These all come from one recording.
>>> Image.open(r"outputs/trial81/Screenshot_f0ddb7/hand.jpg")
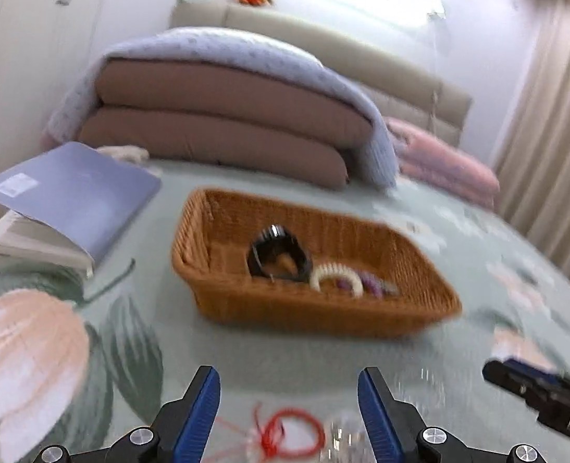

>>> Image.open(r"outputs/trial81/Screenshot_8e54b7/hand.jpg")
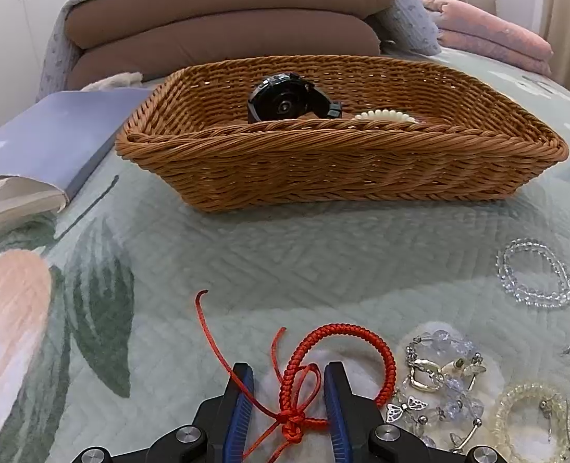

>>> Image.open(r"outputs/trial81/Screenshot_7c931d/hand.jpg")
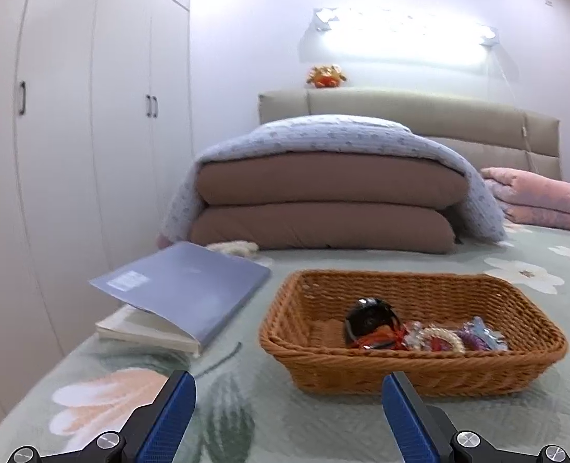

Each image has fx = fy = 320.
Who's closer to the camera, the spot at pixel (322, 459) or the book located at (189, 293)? the spot at pixel (322, 459)
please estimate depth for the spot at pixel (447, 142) I'd say 61.8in.
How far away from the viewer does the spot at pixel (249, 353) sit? I'd say 13.0in.
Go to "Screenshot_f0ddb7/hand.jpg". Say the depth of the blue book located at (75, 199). 12.5in.
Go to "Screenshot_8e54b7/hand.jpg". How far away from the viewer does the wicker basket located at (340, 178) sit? About 6.9in.
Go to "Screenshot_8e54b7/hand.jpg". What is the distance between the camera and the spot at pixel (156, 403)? Somewhere near 4.3in.
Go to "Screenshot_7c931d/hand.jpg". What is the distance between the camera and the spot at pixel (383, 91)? The depth is 64.1in.
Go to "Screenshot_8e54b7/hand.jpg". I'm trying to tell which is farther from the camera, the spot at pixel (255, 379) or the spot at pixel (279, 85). That's the spot at pixel (279, 85).
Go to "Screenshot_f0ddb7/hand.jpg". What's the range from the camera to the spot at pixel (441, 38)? I'd say 66.5in.
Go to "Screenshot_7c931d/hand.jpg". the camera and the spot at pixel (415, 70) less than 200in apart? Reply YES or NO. YES.
